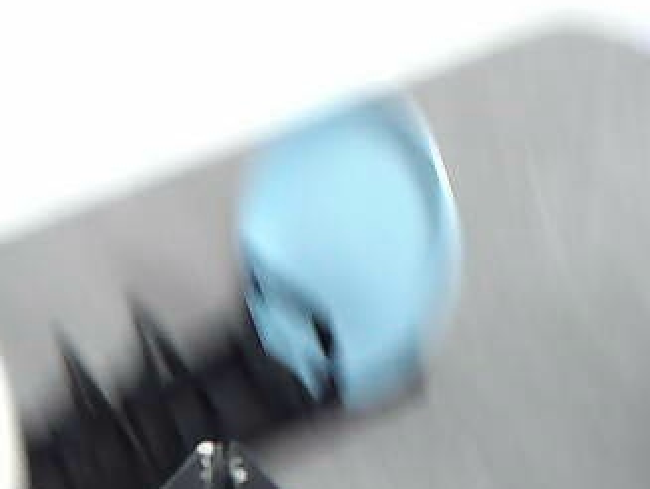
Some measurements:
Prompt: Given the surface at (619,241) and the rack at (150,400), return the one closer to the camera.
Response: The rack at (150,400).

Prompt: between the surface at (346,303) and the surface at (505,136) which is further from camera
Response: The surface at (505,136).

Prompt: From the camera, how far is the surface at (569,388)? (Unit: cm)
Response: About 69.0 cm.

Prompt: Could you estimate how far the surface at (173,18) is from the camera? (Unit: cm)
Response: About 87.6 cm.

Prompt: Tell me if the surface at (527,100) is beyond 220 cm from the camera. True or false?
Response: False.

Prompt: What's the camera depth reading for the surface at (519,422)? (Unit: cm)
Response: About 66.0 cm.

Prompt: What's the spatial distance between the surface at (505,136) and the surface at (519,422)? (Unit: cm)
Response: About 44.0 cm.

